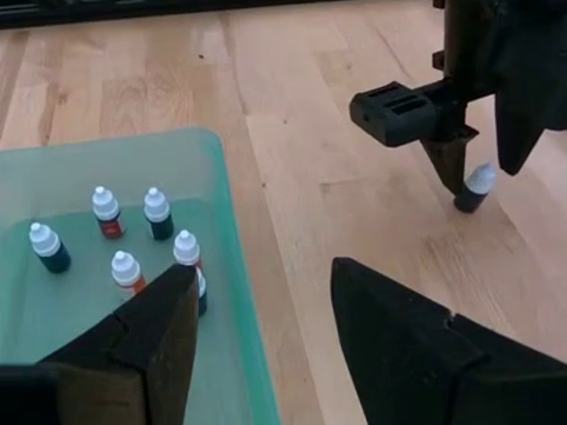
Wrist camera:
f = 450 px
Q1. what's the forward distance to the bottle at x=50, y=250 from the fingertips along the gripper's axis
[1] 176 millimeters
[2] 372 millimeters
A1. 1

Q2. would 300 millimeters of forward travel leave the gripper short of the white cap at x=185, y=251
[1] No
[2] Yes
A2. 1

Q3. If you want to line up with the bottle at x=50, y=250, is it a left or a right move?
[1] left
[2] right
A3. 1

Q4. How far left/right must the TCP travel to sit in line with the white cap at x=185, y=251?
[1] left by 37 millimeters
[2] right by 37 millimeters
A4. 1

